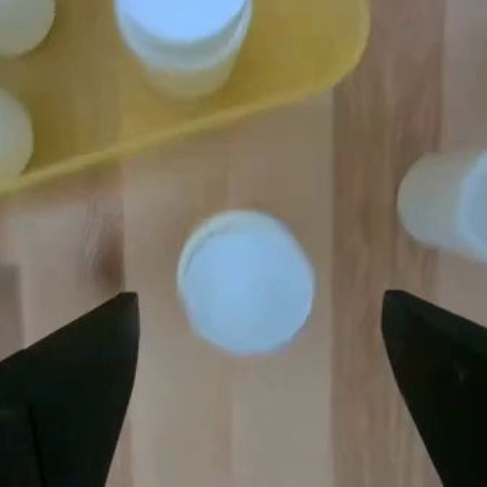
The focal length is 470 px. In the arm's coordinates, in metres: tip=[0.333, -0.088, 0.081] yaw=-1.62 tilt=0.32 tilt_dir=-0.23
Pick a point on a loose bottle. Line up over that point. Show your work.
Loose bottle: at (246, 281)
Spot straight below the gripper: (257, 300)
Gap right in the picture ≈ -0.003 m
Gap up in the picture ≈ 0.005 m
Picture right, in the arm's axes = (cos(yaw), sin(yaw)) = (cos(-1.62), sin(-1.62)) = (-0.049, -0.999)
Picture up, in the arm's axes = (-sin(yaw), cos(yaw)) = (0.999, -0.049)
Move = gap right × picture right + gap up × picture up = -0.003 × (-0.049, -0.999) + 0.005 × (0.999, -0.049) = (0.005, 0.003) m
New position = tip + move = (0.333, -0.088) + (0.005, 0.003) = (0.338, -0.085) m
Length of the move = √(0.005² + 0.003²) = 0.006 m
Lined up before the move (within 0.02 m)? 0.006 < 0.02, so yes
